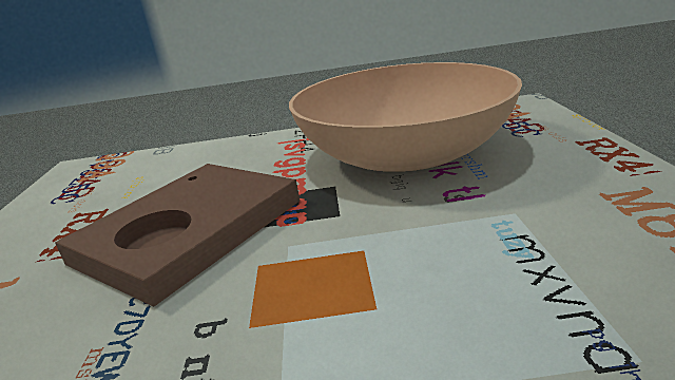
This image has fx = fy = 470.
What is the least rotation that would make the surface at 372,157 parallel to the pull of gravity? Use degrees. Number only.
37
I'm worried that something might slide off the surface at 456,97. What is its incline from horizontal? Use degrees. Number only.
52
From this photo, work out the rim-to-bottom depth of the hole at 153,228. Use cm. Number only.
1.3
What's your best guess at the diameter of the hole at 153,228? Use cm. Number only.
4.6
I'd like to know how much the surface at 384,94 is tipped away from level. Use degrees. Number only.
55
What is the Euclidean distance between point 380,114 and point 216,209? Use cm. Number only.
20.1
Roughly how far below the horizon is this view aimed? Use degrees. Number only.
26
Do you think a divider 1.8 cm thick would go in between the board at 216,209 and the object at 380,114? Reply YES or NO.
YES.
